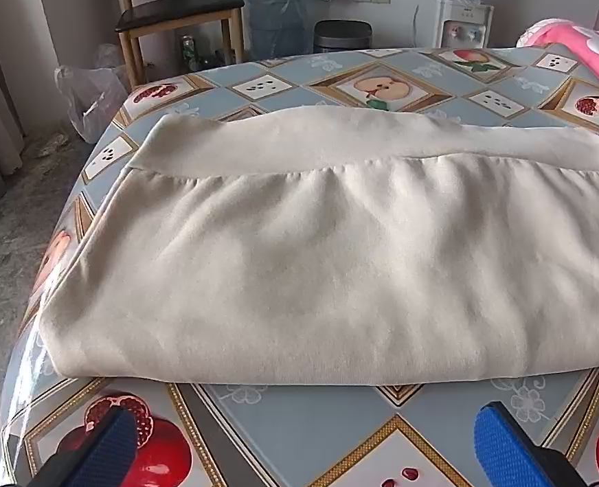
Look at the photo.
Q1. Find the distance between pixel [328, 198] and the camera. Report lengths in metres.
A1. Close to 0.287 metres.

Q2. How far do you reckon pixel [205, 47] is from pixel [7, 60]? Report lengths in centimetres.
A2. Just about 87.1 centimetres.

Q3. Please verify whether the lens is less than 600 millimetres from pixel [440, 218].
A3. yes

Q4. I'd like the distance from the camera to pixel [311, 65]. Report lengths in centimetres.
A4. Roughly 54.8 centimetres.

